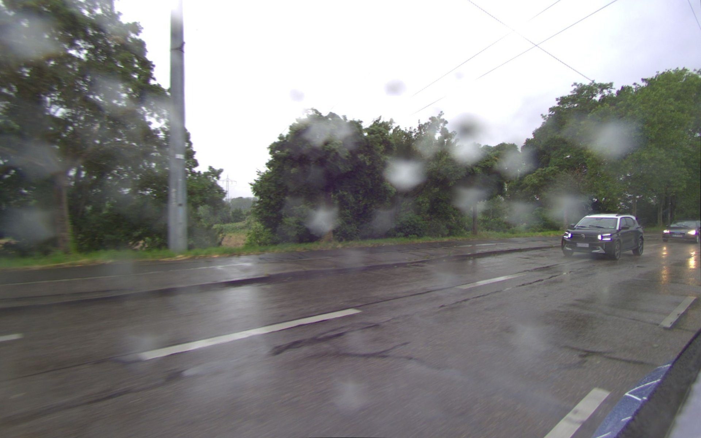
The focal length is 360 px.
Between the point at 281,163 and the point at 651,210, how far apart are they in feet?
188

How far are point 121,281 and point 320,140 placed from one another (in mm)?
6820

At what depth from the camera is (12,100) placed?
7828 mm

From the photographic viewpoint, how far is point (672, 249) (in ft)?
52.5

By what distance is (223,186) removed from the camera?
47.0ft

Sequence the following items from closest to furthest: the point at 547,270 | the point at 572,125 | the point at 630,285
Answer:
1. the point at 630,285
2. the point at 547,270
3. the point at 572,125

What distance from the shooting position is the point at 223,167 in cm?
1473

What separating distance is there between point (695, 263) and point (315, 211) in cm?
1551

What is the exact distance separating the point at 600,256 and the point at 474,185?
716 centimetres

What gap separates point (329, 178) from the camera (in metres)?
14.8

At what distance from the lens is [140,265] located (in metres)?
9.44

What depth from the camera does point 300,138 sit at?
11.6 m

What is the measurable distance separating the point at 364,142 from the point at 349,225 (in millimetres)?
11363

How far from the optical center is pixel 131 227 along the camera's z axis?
13.6m

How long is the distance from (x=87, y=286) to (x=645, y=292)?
1076 centimetres

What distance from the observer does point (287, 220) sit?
17885mm

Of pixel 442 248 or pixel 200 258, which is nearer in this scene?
pixel 200 258

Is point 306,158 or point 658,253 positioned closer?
point 306,158

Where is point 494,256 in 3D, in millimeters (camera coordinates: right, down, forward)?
(5512, 1477, 13431)

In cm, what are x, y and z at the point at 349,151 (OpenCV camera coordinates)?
(13, -230, 1358)

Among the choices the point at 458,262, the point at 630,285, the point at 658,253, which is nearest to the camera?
the point at 630,285

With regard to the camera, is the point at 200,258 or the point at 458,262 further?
the point at 458,262

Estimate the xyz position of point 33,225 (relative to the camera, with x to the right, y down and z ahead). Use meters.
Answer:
(-9.79, 0.30, 11.35)
